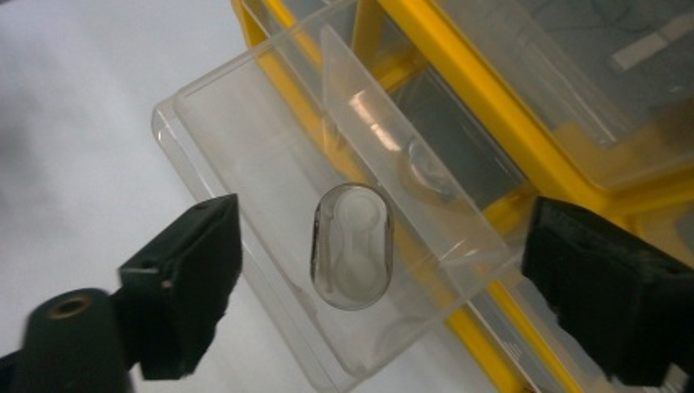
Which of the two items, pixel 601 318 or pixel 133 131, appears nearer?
pixel 601 318

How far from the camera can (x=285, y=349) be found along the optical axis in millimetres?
291

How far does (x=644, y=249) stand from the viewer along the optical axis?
0.067 m

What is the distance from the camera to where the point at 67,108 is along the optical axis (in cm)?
32.8

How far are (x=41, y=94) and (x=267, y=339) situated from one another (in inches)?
12.15

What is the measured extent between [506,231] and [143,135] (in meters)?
0.316

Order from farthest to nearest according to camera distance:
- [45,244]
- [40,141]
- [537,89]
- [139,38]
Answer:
[139,38] → [40,141] → [45,244] → [537,89]

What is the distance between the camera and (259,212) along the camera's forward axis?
319 millimetres

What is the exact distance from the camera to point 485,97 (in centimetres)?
12.2

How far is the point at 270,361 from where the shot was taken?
28.8 cm

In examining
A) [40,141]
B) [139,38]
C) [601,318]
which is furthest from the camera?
[139,38]

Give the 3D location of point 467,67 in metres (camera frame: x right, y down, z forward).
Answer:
(0.042, -0.045, 0.125)

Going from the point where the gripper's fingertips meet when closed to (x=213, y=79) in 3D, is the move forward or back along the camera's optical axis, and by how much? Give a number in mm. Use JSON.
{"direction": "forward", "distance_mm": 21}

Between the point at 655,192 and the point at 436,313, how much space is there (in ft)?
0.233

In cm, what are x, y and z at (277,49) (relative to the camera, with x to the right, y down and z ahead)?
(-2.8, -5.9, 14.3)

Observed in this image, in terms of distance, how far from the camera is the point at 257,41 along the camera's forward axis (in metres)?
0.317

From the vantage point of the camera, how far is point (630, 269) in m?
0.062

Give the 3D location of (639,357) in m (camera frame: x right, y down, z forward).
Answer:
(0.051, 0.028, 0.062)

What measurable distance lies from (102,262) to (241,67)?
0.826 ft

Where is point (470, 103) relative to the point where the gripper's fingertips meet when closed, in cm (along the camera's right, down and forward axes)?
(3.6, -4.0, 1.7)

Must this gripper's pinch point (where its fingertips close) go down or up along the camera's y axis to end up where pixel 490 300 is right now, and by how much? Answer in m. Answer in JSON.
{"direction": "down", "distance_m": 0.055}

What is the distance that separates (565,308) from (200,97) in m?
0.133

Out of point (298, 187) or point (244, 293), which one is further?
point (298, 187)

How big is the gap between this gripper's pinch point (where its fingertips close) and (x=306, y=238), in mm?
210

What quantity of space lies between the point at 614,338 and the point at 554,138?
7.1 centimetres

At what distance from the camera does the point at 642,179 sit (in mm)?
99

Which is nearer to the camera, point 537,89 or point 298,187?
point 537,89
